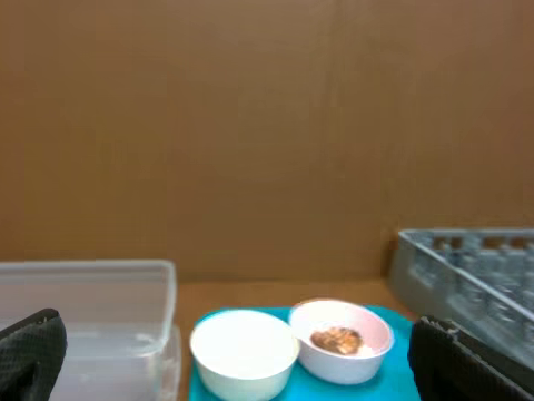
**Question:** How far forward, along the gripper's axis, is the small white bowl at (318, 315) from the tips of the jaws?
(A) 3.5 in (B) 21.1 in (C) 11.6 in (D) 6.4 in
**Answer:** C

**Question:** L/R offset to the small white bowl at (318, 315) from the tips?
(A) left: 4.2 in (B) right: 4.2 in
**Answer:** B

